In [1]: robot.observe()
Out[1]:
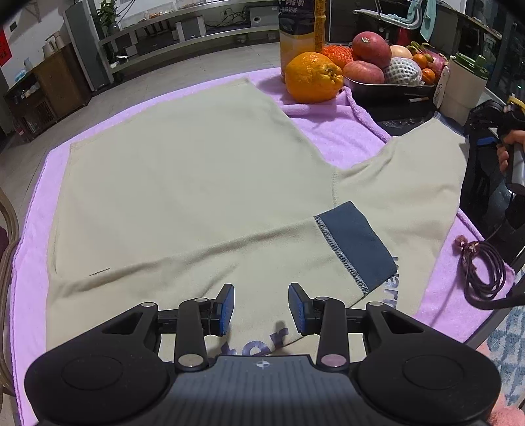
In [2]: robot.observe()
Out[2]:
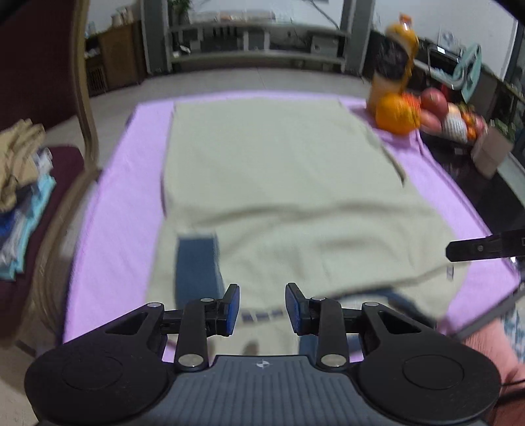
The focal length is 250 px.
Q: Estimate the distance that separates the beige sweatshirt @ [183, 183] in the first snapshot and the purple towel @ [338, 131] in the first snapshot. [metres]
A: The distance is about 0.237 m.
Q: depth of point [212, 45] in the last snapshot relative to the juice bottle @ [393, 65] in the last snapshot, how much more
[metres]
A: Close to 1.291 m.
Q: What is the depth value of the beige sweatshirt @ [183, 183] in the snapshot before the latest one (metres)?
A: Looks like 0.299 m.
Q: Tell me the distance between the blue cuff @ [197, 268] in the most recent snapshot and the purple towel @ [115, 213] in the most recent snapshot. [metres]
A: That's roughly 0.162 m.
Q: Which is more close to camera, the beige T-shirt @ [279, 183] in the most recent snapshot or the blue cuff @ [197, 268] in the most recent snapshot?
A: the blue cuff
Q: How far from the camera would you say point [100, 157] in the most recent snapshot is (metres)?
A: Approximately 0.995 m.
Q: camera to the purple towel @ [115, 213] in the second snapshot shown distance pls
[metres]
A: It's roughly 0.289 m from the lens.
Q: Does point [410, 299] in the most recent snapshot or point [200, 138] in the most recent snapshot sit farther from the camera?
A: Point [200, 138] in the most recent snapshot is more distant.
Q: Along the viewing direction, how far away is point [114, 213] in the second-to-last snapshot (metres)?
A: The depth is 0.281 m.
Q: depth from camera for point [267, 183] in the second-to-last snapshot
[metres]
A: I'd estimate 0.286 m.
